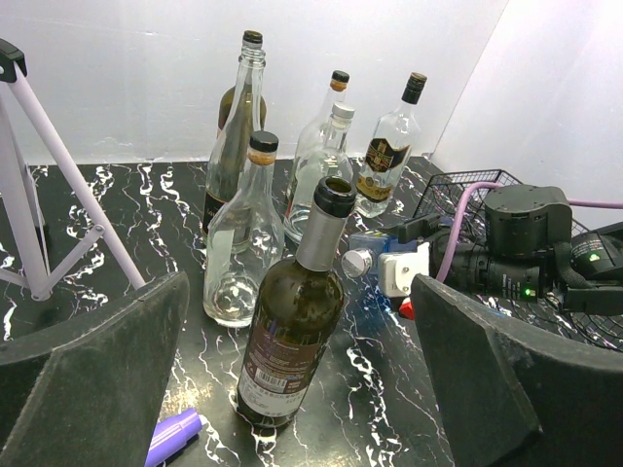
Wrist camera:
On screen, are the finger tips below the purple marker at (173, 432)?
No.
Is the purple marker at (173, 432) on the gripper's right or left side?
Left.
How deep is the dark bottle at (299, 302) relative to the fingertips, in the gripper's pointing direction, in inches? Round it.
3 inches.
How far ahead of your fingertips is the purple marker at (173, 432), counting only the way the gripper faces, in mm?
6 millimeters.
